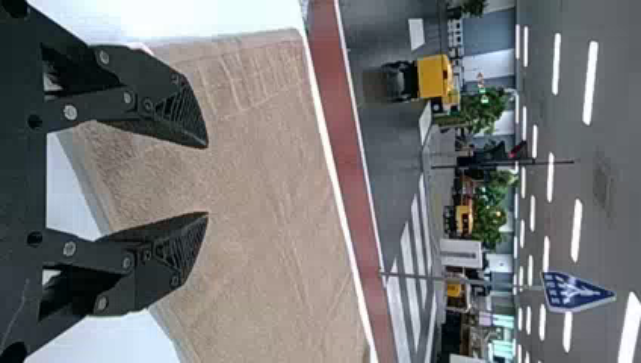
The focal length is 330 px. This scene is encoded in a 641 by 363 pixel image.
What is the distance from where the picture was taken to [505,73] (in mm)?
12898

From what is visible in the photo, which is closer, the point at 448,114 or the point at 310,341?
the point at 310,341

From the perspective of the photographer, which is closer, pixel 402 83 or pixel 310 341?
pixel 310 341

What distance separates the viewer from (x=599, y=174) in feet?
15.670

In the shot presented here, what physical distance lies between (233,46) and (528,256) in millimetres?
12733

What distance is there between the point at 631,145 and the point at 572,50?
2.951m

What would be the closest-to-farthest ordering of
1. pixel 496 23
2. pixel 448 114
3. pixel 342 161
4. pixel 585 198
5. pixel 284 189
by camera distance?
pixel 284 189, pixel 342 161, pixel 585 198, pixel 448 114, pixel 496 23

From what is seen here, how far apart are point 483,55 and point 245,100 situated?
49.357ft

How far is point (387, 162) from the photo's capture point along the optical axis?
4195mm

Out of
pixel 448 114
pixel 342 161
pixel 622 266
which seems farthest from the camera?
pixel 448 114

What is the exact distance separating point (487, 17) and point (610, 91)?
389.10 inches

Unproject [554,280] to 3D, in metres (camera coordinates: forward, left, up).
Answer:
(2.908, -2.094, -0.902)

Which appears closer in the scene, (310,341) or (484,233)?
(310,341)

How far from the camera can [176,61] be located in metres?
0.294

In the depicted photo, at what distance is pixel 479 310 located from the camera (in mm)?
9532

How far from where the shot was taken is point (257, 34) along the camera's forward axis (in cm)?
38.8

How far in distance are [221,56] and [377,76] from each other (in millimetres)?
3808

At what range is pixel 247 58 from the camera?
372 millimetres

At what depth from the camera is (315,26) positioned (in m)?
2.370

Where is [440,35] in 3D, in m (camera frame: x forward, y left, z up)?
(10.379, -3.826, 4.615)

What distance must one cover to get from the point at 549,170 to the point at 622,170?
3.890 meters

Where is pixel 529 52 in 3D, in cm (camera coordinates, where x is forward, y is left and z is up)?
(984.6, -635.3, 389.0)

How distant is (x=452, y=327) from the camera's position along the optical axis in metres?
8.379
